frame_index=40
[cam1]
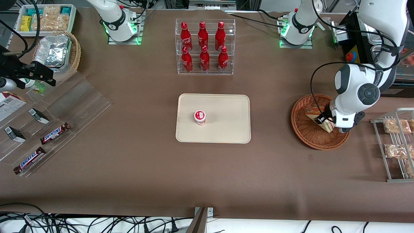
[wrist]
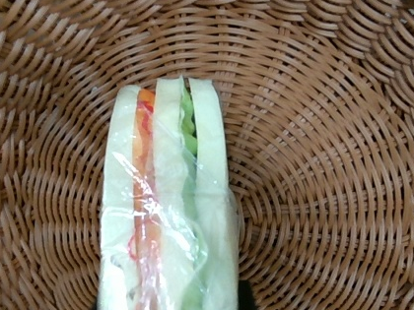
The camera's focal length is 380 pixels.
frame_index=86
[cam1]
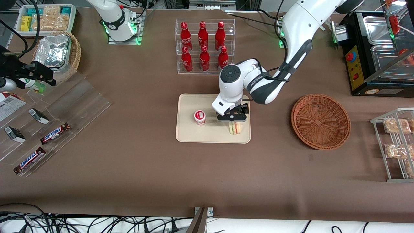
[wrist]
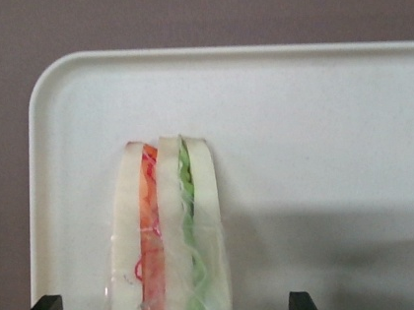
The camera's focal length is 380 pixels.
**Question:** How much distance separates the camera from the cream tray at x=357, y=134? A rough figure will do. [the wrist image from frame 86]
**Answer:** Looking through the camera, the cream tray at x=357, y=134 is about 209mm away.

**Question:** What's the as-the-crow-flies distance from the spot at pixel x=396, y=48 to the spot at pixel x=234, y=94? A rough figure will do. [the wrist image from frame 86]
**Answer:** As the crow flies, the spot at pixel x=396, y=48 to the spot at pixel x=234, y=94 is 88mm.

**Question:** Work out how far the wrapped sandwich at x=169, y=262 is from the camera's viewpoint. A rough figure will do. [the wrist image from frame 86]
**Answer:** The camera sees the wrapped sandwich at x=169, y=262 at a depth of 152mm.

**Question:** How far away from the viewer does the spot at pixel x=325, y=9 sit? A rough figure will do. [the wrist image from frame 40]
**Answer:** The spot at pixel x=325, y=9 has a depth from the camera of 175mm.

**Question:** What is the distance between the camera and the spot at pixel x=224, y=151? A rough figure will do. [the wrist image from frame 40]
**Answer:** Along the camera's viewing axis, the spot at pixel x=224, y=151 is 161mm out.

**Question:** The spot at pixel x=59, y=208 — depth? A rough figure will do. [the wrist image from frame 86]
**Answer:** The distance from the camera to the spot at pixel x=59, y=208 comes out to 226mm.

